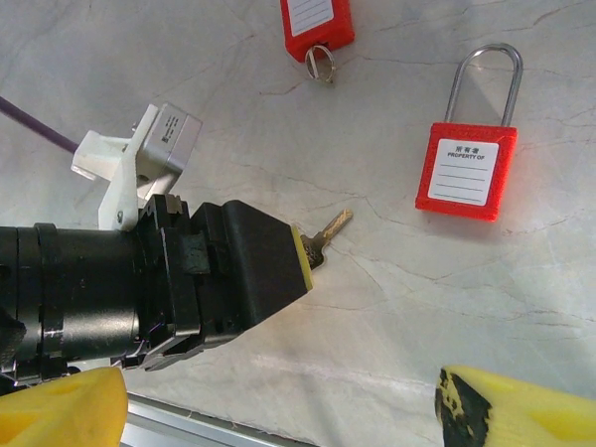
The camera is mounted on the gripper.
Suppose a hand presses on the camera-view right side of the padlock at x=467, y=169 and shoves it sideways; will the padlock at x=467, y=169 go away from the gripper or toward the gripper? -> toward the gripper
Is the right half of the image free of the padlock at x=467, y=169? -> no
